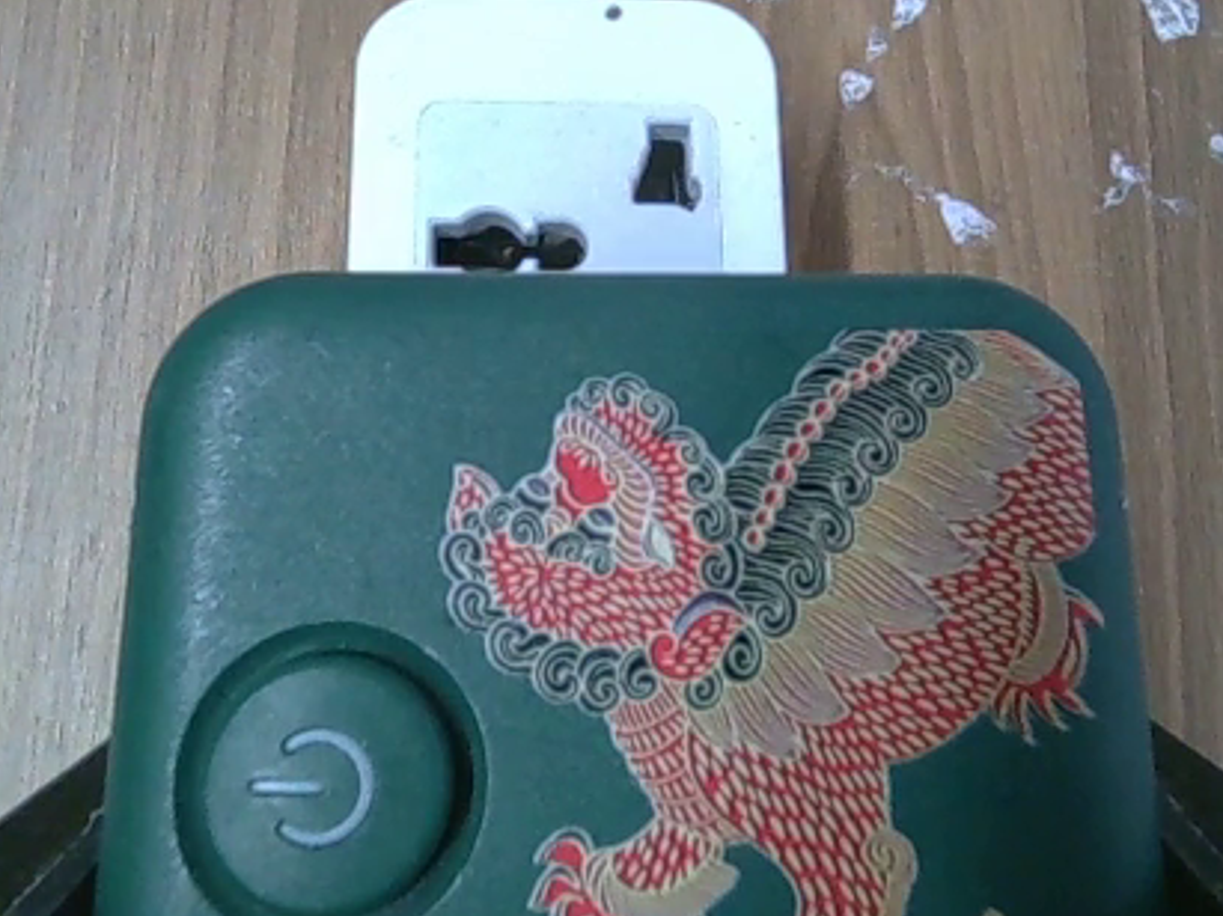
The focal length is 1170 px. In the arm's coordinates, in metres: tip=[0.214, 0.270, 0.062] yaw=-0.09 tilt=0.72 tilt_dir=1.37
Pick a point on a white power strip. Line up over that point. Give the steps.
White power strip: pixel (534, 135)
Where the gripper would land: (626, 734)
Error right in the image ≈ -0.008 m
Error up in the image ≈ 0.063 m
Image right, in the arm's axes = (cos(yaw), sin(yaw)) = (cos(-0.09), sin(-0.09)) = (0.996, -0.090)
Image up, in the arm's axes = (-sin(yaw), cos(yaw)) = (0.090, 0.996)
Move = error right × image right + error up × image up = -0.008 × (0.996, -0.090) + 0.063 × (0.090, 0.996) = (-0.002, 0.063) m
Target = tip + move = (0.214, 0.270) + (-0.002, 0.063) = (0.212, 0.333) m
Length of the move = √((-0.002)² + 0.063²) = 0.063 m
Lined up before the move (within 0.02 m)? 0.063 ≥ 0.02, so no
